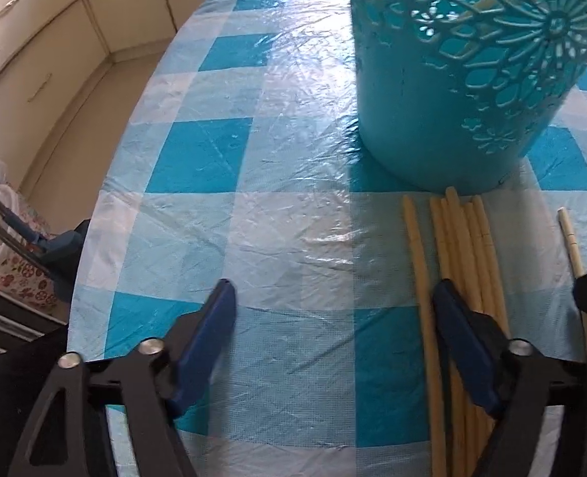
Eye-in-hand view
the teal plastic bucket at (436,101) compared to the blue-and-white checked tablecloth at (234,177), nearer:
the teal plastic bucket
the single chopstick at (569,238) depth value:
11.3 cm
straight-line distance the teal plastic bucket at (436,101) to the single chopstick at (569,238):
10.6 cm
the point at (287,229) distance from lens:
14.1 cm
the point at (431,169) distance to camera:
12.7 cm
